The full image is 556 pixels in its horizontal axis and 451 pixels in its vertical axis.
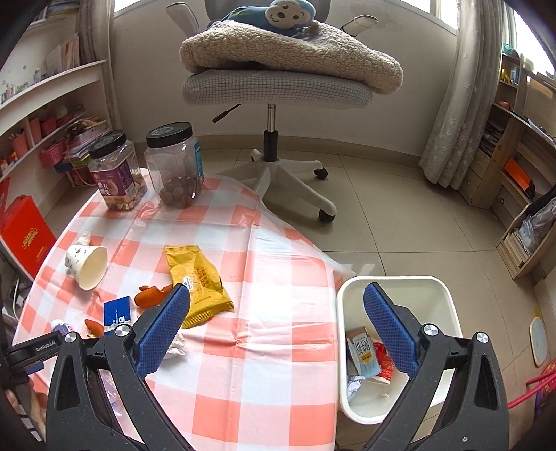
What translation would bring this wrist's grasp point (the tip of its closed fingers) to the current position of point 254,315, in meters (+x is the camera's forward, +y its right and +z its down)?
(0.135, -0.033, 0.081)

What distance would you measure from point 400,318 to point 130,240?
0.428 m

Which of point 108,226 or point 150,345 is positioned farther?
point 108,226

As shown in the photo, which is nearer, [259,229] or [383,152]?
[259,229]

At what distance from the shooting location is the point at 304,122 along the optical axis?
1.127 metres

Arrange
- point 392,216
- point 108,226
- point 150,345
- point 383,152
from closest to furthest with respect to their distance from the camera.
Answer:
point 150,345
point 108,226
point 392,216
point 383,152

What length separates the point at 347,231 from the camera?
0.762 meters

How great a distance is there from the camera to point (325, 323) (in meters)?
0.261

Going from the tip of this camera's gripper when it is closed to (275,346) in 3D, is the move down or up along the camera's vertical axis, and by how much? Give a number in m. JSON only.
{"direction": "down", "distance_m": 0.111}

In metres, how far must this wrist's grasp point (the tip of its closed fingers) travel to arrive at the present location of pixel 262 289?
0.174

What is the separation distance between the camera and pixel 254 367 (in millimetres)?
214

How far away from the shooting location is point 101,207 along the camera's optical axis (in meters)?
0.404

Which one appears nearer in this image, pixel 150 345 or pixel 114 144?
pixel 150 345

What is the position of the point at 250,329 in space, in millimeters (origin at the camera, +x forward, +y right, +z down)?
(250, -35, 131)

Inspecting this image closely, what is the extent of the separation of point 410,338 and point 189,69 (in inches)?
23.15

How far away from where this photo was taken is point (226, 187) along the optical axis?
0.473 metres

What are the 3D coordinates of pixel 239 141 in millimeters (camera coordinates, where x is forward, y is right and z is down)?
(1203, -232, -517)

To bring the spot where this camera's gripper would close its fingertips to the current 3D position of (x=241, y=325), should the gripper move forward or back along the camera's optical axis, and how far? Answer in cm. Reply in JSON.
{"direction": "forward", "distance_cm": 12.3}

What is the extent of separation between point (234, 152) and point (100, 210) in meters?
0.904

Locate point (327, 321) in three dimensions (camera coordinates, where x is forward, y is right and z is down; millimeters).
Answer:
(263, 67, 127)

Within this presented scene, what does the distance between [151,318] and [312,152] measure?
128.1 cm

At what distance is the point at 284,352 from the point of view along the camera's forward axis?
0.755 ft

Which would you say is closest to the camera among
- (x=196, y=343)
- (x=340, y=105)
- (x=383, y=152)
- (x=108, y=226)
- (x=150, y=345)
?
(x=150, y=345)

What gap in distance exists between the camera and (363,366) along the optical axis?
36.3 cm

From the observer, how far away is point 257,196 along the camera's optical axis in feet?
1.646

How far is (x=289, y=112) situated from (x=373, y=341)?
3.753ft

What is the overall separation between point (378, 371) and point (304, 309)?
11.05 inches
